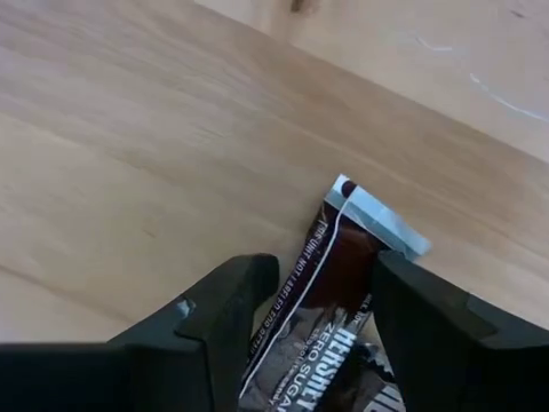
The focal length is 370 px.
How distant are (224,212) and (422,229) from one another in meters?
0.05

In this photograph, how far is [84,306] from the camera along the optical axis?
0.10 metres

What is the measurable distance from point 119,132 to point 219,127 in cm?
2.4

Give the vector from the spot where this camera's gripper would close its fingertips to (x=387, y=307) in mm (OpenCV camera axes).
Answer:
(14, 8, -18)

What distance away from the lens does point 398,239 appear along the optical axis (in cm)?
9.2

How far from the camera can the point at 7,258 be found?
10.2cm

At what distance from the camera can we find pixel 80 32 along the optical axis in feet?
0.27

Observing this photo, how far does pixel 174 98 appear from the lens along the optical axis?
0.09m

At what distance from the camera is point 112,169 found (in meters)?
0.09

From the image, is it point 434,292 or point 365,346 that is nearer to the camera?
point 434,292

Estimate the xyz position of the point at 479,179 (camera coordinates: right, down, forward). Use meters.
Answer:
(0.050, -0.007, 0.089)

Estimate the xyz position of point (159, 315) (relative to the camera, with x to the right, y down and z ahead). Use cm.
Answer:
(-2.0, 1.9, 6.6)

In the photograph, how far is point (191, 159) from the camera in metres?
0.09

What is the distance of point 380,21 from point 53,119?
0.08 m

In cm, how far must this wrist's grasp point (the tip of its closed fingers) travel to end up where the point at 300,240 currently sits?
1.7

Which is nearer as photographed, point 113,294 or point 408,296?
point 408,296

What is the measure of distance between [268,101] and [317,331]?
0.190ft

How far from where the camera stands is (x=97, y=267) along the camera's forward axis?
0.10m

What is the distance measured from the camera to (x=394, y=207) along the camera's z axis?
0.09 m

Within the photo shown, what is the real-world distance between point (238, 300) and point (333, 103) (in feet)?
0.16

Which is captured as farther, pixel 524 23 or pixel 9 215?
pixel 9 215

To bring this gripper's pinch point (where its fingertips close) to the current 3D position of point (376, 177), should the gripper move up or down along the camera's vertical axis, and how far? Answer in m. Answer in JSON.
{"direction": "up", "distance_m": 0.024}

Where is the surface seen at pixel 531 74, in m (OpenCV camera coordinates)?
(0.058, -0.029, 0.081)

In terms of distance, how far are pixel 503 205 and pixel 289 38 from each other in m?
0.07

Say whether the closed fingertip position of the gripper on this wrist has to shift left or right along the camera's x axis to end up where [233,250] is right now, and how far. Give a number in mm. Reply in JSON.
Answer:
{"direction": "left", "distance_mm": 24}
